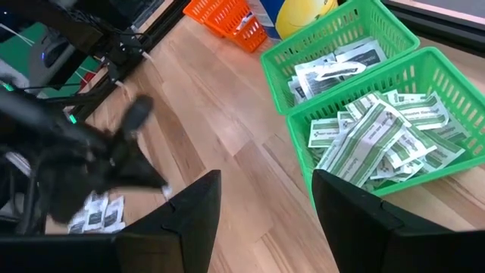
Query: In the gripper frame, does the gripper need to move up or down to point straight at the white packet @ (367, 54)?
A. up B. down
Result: A
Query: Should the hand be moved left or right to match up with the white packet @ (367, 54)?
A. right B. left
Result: A
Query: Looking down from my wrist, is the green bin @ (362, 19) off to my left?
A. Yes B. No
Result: B
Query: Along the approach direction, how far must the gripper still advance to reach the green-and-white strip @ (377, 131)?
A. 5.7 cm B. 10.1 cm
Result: B
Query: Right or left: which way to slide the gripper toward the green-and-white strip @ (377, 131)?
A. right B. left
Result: A
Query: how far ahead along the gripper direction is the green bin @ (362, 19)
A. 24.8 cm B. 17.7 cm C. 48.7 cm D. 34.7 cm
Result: A
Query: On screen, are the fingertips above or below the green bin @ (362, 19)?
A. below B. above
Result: A
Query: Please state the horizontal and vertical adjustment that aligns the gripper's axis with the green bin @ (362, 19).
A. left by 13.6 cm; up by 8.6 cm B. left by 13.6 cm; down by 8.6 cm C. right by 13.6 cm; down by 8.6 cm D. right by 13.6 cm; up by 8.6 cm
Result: D
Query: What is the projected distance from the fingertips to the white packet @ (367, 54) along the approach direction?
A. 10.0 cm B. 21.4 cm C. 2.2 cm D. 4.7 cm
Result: B
